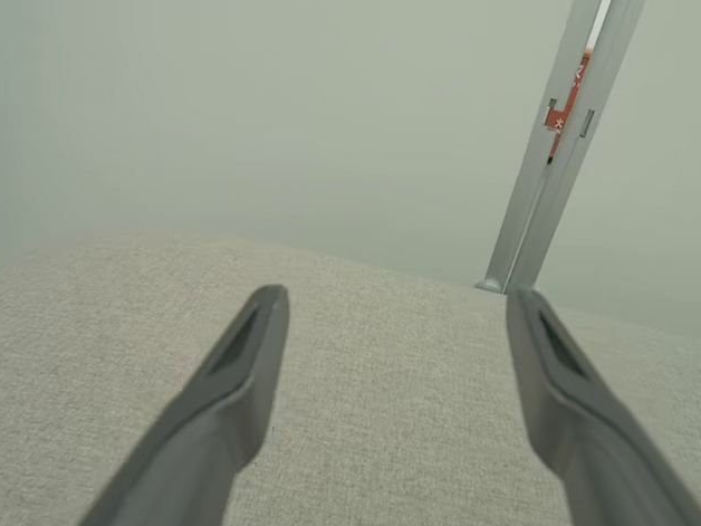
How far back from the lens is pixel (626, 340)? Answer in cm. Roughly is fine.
~44 centimetres
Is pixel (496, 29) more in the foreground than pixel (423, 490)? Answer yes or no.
No
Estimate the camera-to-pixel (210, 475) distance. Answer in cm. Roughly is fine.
~7 centimetres
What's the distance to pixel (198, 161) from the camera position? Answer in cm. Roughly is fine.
~78 centimetres
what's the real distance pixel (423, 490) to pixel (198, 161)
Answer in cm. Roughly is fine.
~63 centimetres
